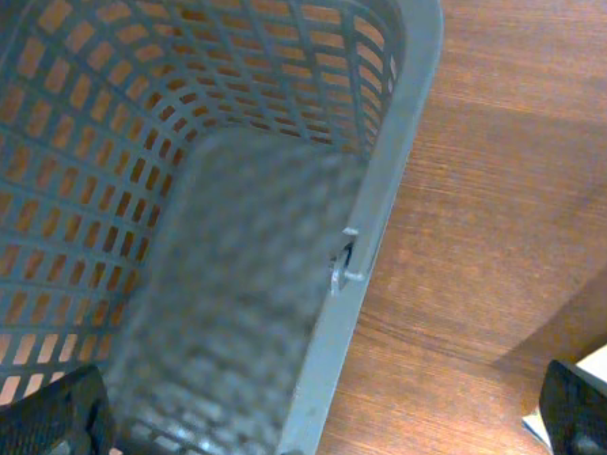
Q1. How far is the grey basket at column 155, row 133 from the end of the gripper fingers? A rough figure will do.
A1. 43 centimeters

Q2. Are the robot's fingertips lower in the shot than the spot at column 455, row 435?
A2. no

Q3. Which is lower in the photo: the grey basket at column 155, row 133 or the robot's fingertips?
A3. the robot's fingertips

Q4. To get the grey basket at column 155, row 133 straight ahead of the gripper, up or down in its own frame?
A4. down

